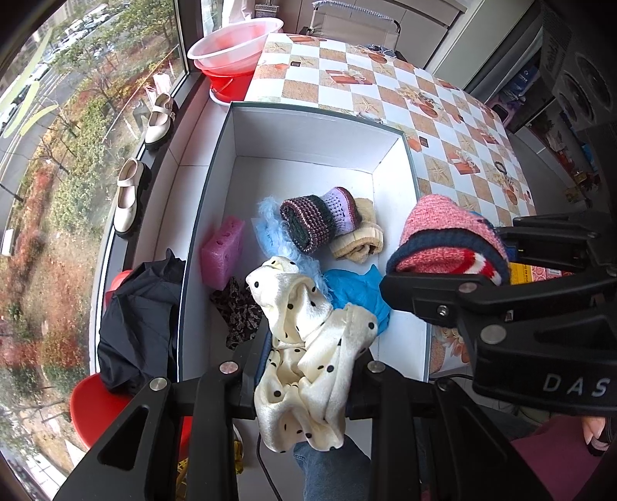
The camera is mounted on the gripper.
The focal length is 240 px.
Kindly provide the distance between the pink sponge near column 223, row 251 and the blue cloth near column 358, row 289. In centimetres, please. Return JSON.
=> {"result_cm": 13.1}
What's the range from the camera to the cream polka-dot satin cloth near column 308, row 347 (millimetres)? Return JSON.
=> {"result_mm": 87}
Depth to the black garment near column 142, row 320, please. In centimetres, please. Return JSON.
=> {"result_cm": 36.8}
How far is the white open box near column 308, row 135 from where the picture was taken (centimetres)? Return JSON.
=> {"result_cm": 25.7}
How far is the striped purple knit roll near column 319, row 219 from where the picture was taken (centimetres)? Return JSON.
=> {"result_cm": 21.8}
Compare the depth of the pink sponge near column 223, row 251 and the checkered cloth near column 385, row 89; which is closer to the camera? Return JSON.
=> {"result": "pink sponge"}
